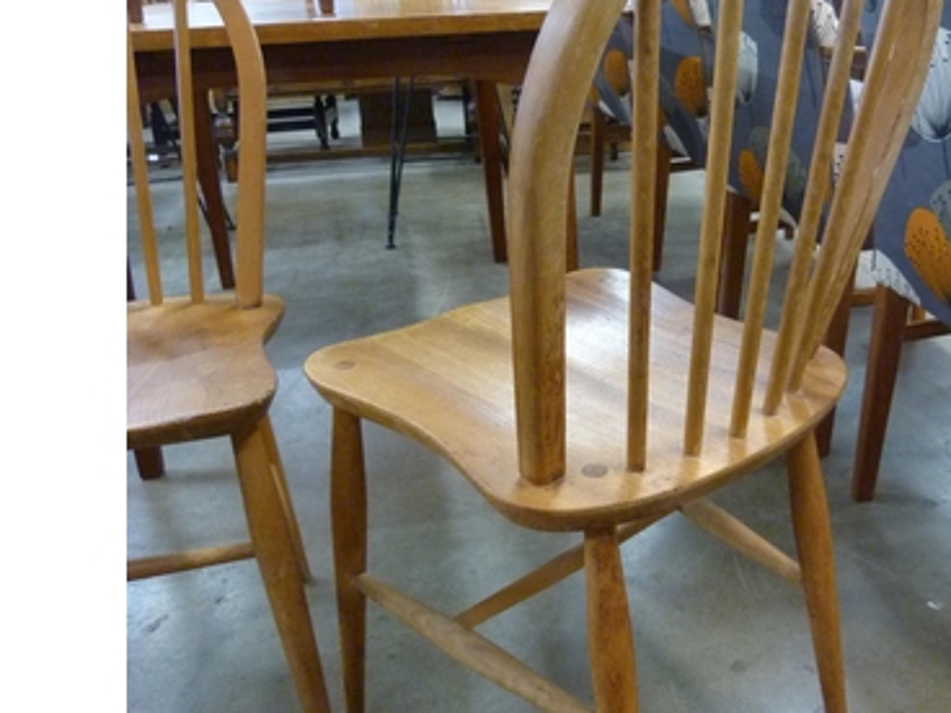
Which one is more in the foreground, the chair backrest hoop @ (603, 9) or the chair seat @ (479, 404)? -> The chair backrest hoop.
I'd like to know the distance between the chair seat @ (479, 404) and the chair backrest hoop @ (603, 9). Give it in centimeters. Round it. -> 38 cm.
